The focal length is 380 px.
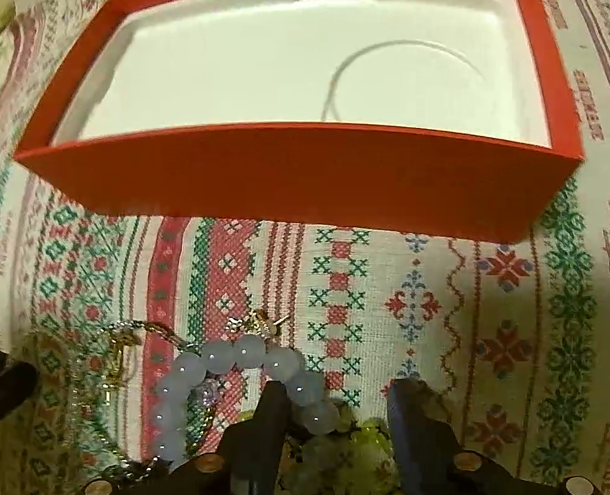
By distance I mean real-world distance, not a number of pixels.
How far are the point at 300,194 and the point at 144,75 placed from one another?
89 mm

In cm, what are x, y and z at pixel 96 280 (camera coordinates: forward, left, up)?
(14.8, 9.1, -1.2)

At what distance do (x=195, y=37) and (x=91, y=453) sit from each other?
17.7cm

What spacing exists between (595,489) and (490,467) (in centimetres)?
2.6

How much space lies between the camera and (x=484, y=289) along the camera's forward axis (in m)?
0.112

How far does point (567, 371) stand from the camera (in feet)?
0.316

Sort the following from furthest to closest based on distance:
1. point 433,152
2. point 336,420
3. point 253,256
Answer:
point 253,256 → point 336,420 → point 433,152

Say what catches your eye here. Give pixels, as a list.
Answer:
- pale blue bead bracelet (239,361)

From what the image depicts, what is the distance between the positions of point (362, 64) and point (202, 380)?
0.121 meters

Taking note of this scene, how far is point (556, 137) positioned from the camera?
0.078 meters

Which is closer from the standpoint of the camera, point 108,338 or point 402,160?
point 402,160

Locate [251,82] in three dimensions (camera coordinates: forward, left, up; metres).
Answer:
(0.119, 0.019, 0.056)

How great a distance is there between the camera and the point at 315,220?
0.130 m

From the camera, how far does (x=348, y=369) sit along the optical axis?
0.116 metres

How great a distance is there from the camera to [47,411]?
135 millimetres

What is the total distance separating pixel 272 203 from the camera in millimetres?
123

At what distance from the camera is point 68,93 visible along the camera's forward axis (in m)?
0.128

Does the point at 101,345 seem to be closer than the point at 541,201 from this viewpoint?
No
